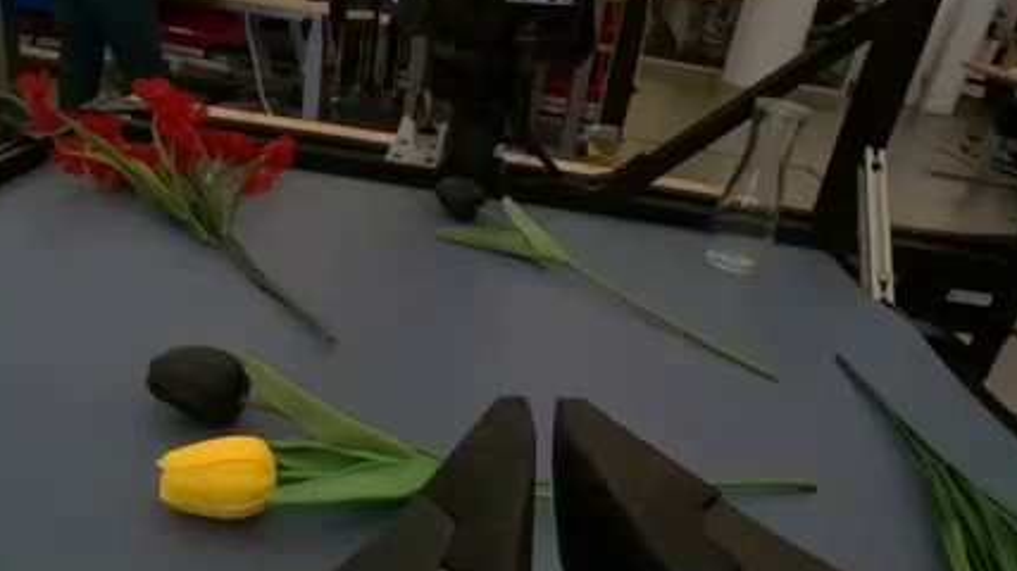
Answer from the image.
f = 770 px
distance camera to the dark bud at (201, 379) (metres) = 0.361
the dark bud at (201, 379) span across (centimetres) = 3.4
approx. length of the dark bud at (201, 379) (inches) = 1.9
